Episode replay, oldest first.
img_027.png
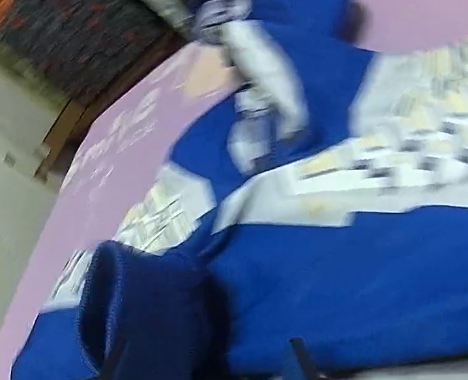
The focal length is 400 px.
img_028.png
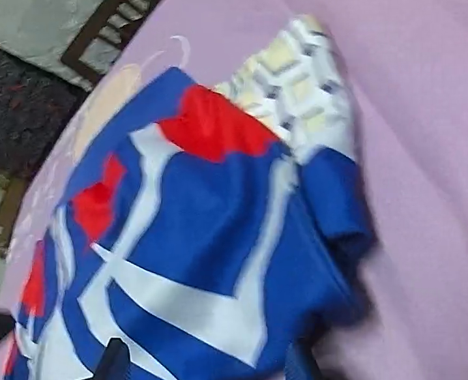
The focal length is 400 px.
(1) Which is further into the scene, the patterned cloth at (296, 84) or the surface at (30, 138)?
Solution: The surface at (30, 138) is the farther one.
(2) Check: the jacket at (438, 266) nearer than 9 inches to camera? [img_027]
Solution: Yes.
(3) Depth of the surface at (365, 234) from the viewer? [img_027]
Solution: Somewhere near 6.8 inches.
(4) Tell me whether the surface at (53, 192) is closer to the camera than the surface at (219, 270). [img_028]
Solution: No.
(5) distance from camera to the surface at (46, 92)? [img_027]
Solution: 57.8 inches.
